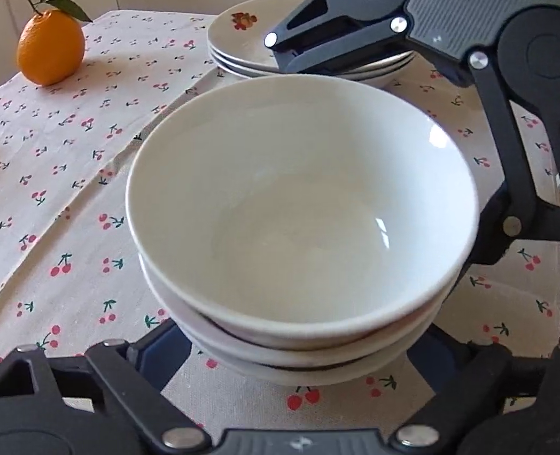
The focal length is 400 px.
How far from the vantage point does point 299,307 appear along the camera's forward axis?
132mm

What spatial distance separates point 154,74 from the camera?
0.350 metres

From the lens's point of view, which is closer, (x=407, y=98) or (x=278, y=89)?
(x=278, y=89)

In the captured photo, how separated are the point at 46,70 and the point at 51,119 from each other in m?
0.074

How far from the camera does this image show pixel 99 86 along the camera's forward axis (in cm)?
34.5

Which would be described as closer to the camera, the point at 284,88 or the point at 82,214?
the point at 284,88

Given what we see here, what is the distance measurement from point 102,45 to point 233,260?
0.410 meters

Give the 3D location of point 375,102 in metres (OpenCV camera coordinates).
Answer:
(0.036, -0.047, 0.143)

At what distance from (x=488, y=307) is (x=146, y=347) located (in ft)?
0.519

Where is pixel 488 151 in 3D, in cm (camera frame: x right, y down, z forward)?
(14.9, -5.5, 25.5)

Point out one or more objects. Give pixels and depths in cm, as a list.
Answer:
- cherry-print tablecloth (12, 215): 23.9 cm

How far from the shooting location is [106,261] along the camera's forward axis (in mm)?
211

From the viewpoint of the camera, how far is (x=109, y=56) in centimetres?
39.1

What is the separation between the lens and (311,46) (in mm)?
182

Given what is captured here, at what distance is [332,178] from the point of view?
16.1 cm

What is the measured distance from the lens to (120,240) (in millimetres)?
219

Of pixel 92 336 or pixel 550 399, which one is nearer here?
pixel 550 399

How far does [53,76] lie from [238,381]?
363mm
